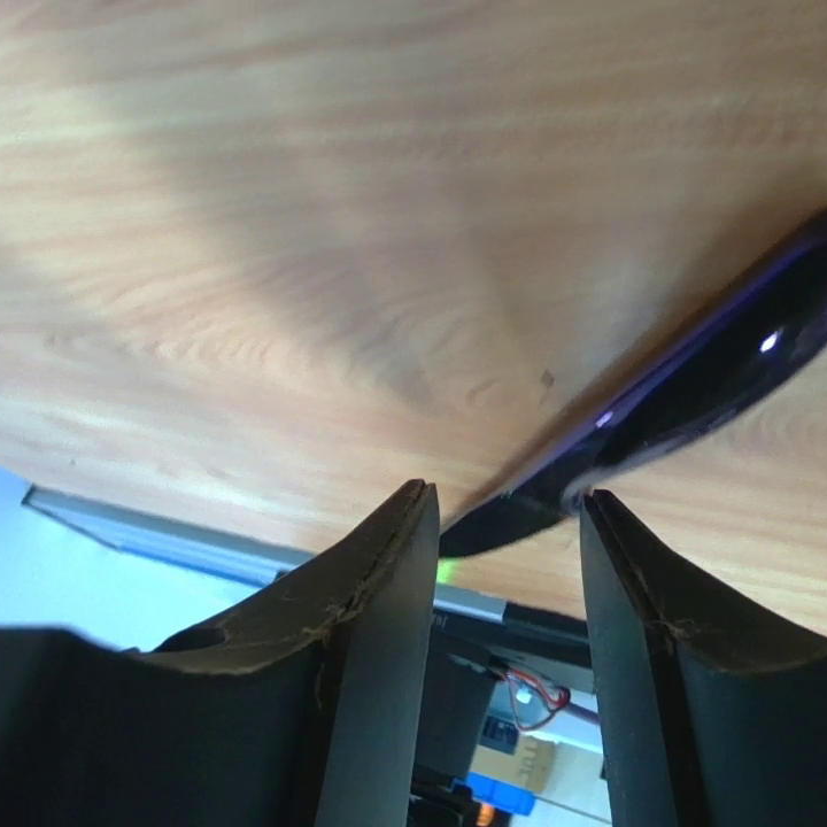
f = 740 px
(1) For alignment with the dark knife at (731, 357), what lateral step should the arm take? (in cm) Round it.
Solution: That's 3 cm to the right.
